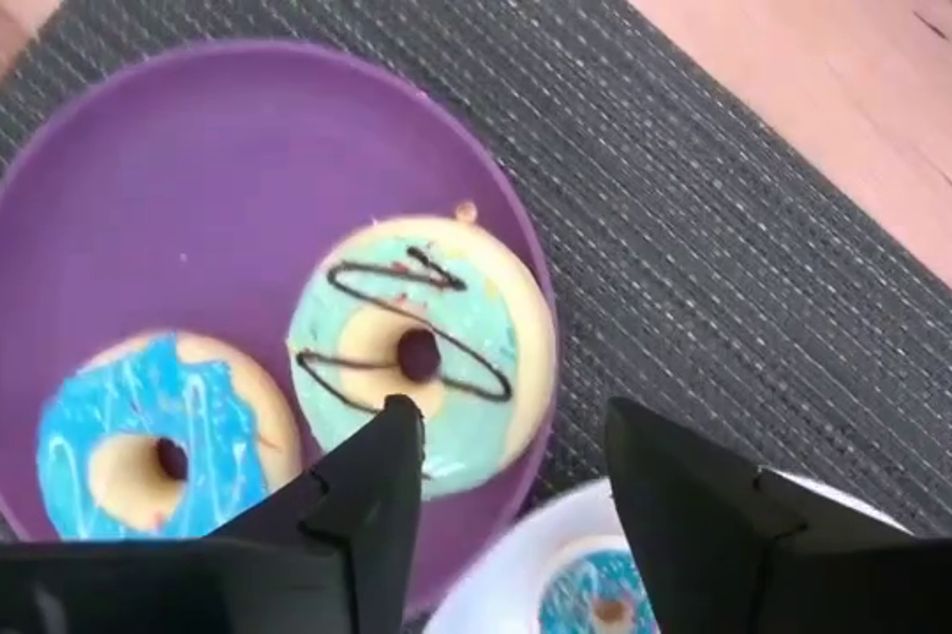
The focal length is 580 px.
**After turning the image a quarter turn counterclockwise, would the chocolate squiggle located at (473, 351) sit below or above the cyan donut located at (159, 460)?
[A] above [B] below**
A

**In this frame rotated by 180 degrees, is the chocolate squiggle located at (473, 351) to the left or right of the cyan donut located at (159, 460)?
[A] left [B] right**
A

